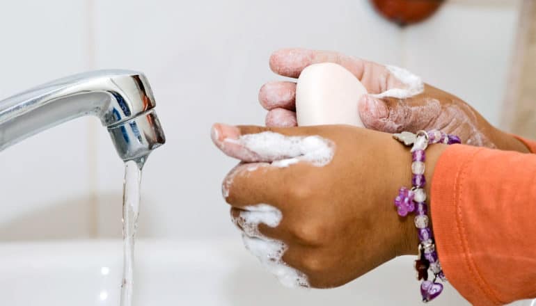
Need depth of the beaded bracelet from the camera. Tell me briefly.
Its depth is about 38.9 centimeters.
Need depth of the surface at x=365, y=216 from the camera. Tell me briefly.
Its depth is about 38.5 centimeters.
Need depth of the surface at x=476, y=172 from the camera. Tell me briefly.
Its depth is about 37.7 centimeters.
Need depth of the surface at x=8, y=209 from the camera. Tell me briefly.
Its depth is about 50.1 centimeters.
Need depth of the surface at x=86, y=8 from the camera. Tell me briefly.
Its depth is about 49.9 centimeters.
How far from the beaded bracelet at x=422, y=208 is the surface at x=365, y=216? Tell me briefly.
2.5 centimeters
